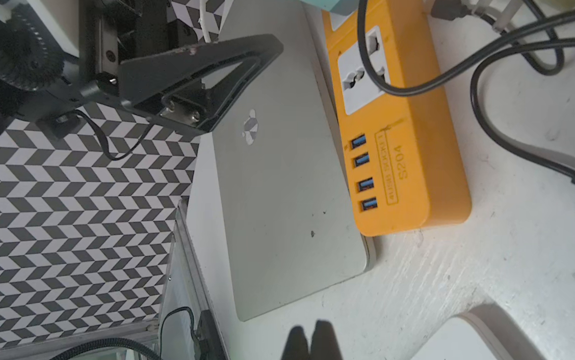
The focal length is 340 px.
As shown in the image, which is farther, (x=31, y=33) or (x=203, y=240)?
(x=203, y=240)

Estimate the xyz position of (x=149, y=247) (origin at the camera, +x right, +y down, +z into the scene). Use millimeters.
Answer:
(-276, 122, 688)

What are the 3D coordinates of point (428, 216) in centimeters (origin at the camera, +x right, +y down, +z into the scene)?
(6.0, 1.4, 15.2)

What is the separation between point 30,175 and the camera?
504 millimetres

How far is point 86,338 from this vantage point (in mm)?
758

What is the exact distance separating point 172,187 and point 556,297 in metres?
0.581

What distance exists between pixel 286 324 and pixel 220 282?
0.147 m

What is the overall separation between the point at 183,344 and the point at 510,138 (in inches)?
21.34

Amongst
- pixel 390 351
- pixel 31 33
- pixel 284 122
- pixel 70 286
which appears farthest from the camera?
pixel 70 286

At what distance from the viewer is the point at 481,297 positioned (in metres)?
0.160

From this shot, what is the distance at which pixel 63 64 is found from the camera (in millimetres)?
172

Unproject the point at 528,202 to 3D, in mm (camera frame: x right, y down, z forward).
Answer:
(96, 7, 143)

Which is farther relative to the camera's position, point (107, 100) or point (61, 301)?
point (61, 301)

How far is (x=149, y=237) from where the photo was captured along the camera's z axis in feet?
2.205

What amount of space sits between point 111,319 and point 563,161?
33.33 inches

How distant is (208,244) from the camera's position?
0.462 m

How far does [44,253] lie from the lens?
592mm

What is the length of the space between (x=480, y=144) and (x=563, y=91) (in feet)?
0.117

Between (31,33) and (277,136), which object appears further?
(277,136)

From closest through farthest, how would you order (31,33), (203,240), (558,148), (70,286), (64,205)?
(558,148), (31,33), (203,240), (64,205), (70,286)

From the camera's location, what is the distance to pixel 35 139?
475 mm

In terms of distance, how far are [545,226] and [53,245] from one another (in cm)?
68.5

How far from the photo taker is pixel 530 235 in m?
0.142
